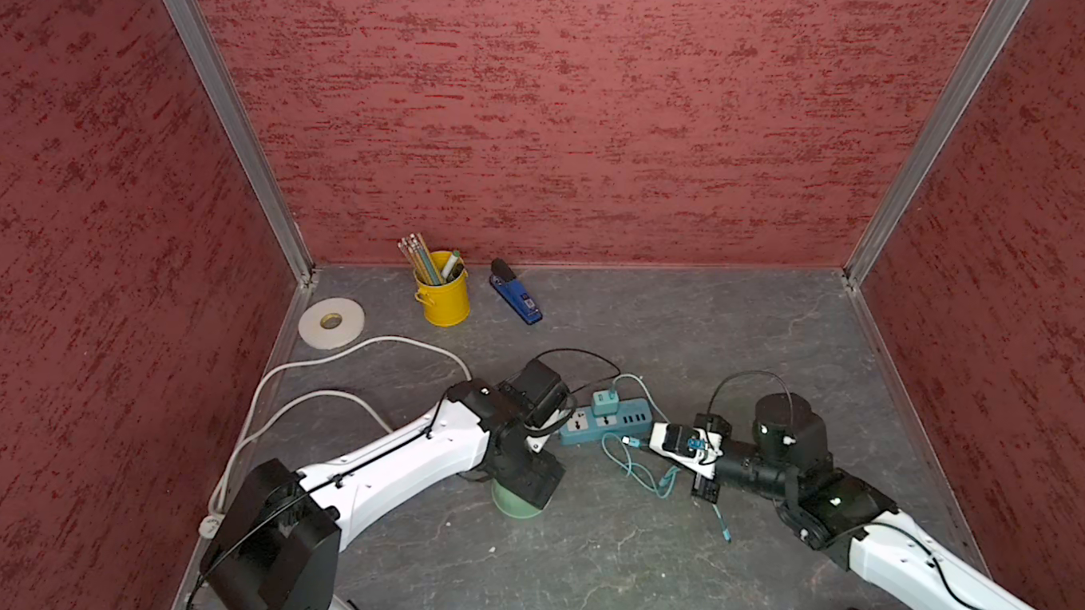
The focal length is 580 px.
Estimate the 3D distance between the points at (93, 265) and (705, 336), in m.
0.960
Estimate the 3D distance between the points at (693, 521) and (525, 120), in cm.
70.9
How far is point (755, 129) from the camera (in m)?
1.005
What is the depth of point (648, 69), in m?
0.916
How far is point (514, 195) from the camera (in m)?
1.110
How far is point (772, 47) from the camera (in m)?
0.896
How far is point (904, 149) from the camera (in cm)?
104.4
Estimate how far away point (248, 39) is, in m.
0.892
